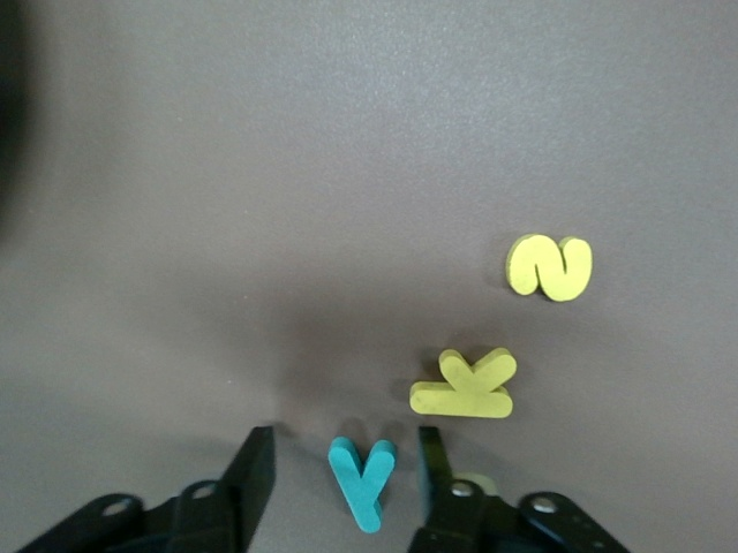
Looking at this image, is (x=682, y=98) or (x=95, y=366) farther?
(x=95, y=366)

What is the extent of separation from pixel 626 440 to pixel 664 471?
0.017 m

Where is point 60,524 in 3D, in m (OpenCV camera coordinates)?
(-0.070, 0.055, 0.100)

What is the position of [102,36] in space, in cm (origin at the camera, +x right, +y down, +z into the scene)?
(-8.7, -7.9, 14.2)

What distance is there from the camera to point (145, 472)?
0.168 m

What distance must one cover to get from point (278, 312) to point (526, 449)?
0.098 meters

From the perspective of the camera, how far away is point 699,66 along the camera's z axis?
0.425 feet

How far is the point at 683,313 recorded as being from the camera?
14.2 cm

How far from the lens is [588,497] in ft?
0.508

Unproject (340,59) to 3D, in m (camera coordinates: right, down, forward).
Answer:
(-0.010, -0.069, 0.138)

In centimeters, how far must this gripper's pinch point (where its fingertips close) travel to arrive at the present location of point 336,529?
3.1

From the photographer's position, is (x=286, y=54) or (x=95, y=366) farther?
(x=95, y=366)

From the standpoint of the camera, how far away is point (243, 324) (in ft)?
0.508

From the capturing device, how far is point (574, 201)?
0.139 metres

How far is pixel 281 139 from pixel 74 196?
2.97 inches

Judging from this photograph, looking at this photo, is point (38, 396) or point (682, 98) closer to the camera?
point (682, 98)

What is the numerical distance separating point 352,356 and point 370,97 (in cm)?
8.5

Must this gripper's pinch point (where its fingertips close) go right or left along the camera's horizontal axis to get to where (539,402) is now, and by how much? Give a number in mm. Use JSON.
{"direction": "right", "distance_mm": 67}

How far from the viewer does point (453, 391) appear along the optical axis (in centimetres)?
14.5

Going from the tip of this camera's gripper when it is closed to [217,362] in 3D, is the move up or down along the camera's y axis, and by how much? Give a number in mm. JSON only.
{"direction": "up", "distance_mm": 34}

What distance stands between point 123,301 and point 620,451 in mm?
180

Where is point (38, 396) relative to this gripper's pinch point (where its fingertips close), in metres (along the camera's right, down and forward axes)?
(-0.115, -0.019, 0.003)

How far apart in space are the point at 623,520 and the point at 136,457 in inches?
7.02

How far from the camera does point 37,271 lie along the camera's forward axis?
0.518ft

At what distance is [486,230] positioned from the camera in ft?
0.468
